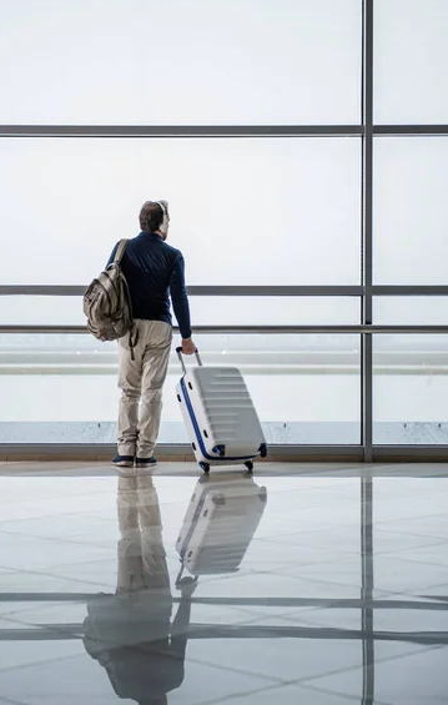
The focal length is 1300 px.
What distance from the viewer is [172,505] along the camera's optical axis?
5989 mm

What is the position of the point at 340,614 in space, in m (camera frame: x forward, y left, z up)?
(3.34, -0.30, -0.68)

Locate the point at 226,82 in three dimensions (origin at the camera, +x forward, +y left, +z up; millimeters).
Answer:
(9278, -18, 1926)

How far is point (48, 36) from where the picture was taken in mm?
9379

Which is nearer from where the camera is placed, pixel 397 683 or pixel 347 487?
pixel 397 683

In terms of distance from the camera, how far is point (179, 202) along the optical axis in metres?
9.52

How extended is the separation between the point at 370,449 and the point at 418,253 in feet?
4.74

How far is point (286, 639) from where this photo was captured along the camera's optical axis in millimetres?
3032

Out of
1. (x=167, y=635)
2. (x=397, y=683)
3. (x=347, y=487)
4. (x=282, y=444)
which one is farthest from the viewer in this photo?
(x=282, y=444)

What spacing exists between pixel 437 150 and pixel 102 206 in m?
2.45

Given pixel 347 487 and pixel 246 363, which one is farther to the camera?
pixel 246 363

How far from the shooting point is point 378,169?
9.08 metres

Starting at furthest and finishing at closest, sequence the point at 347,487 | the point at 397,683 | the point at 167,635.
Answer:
the point at 347,487
the point at 167,635
the point at 397,683

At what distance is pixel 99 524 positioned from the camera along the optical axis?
526cm

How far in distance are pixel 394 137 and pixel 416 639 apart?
641 centimetres

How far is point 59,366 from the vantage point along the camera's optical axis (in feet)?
30.5

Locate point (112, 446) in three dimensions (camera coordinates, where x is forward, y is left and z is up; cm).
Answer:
(887, 76, -64)

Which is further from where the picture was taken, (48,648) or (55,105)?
(55,105)

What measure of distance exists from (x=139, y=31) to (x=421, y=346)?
3023mm

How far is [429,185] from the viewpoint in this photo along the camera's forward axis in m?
9.27

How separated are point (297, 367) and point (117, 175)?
1.90m

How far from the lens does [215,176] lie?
30.7 feet

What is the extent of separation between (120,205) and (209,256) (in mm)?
786
